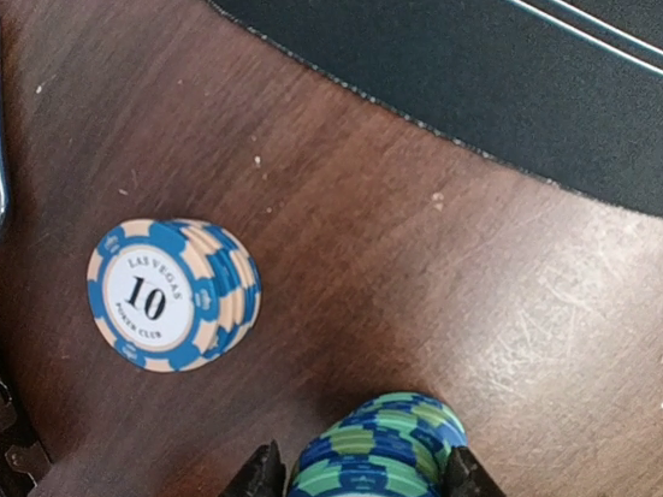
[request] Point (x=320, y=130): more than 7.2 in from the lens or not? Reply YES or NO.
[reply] NO
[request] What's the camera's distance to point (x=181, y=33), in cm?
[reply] 10.4 cm
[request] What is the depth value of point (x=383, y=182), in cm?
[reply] 10.5 cm
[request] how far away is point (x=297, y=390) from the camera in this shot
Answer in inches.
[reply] 4.6 in
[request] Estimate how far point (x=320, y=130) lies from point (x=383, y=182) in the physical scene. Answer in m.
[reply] 0.022 m
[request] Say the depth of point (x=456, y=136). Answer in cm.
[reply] 9.9 cm
